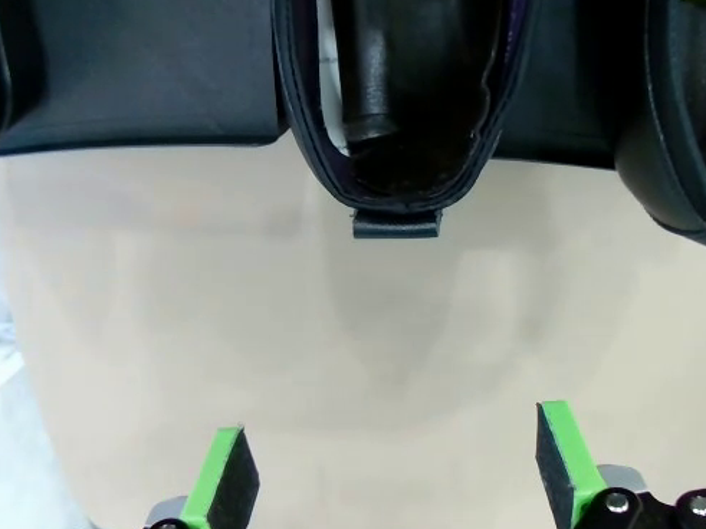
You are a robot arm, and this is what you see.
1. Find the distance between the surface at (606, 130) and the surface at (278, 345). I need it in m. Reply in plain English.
The straight-line distance between the surface at (606, 130) and the surface at (278, 345) is 0.234 m.
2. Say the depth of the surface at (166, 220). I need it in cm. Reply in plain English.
The surface at (166, 220) lies at roughly 31.5 cm from the camera.
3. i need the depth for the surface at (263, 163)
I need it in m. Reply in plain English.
Measured from the camera, the surface at (263, 163) is 0.295 m away.
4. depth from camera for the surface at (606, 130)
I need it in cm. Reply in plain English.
The distance between the lens and the surface at (606, 130) is 20.4 cm.
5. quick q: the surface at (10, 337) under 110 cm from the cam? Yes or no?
No
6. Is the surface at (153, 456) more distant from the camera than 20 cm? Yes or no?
Yes
